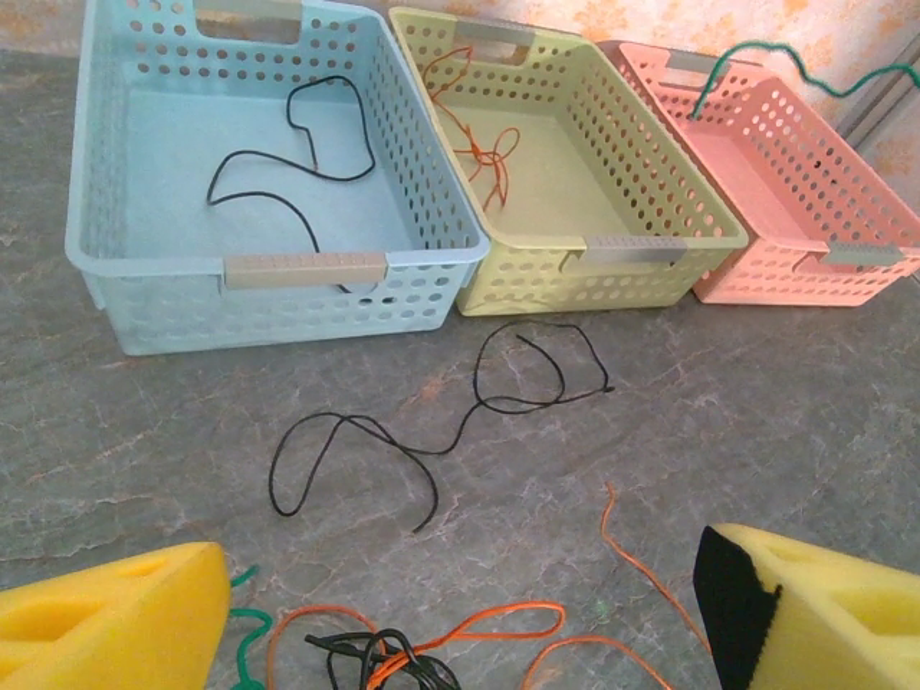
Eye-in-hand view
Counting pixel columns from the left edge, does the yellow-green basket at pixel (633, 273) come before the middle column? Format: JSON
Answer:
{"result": "no"}
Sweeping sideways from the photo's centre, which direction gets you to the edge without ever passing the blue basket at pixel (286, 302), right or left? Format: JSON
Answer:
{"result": "right"}
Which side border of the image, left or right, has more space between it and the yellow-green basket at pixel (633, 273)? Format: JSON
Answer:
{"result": "left"}
